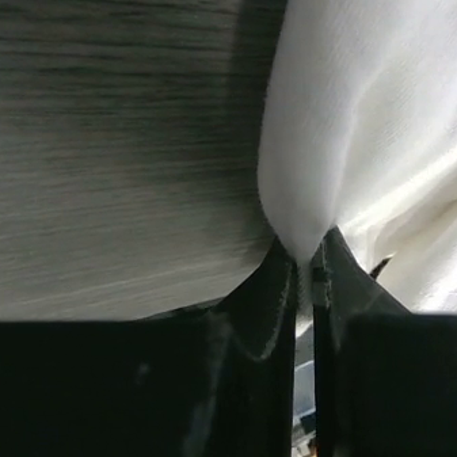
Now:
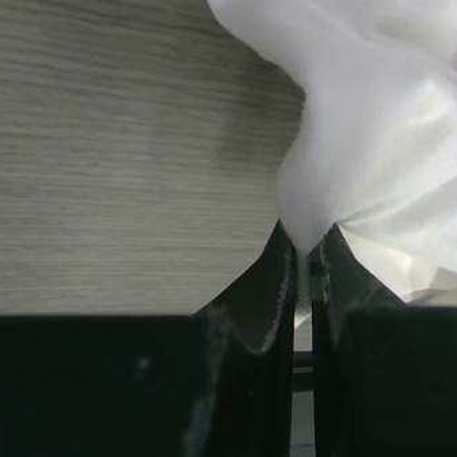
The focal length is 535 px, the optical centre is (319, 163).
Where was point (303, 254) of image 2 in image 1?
on the gripper
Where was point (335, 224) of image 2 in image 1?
moved
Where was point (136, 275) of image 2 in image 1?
[103, 225]
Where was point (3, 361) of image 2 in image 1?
on the gripper
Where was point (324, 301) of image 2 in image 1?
on the gripper
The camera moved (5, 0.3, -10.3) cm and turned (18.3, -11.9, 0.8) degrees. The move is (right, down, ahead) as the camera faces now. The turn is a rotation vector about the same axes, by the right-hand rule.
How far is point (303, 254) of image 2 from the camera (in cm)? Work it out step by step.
Same point in image 1: it moves with the camera, so can't triangulate
Depth ~ 11.5 cm
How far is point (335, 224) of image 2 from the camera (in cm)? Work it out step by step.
Same point in image 1: it moved, so can't triangulate
Depth ~ 13.5 cm
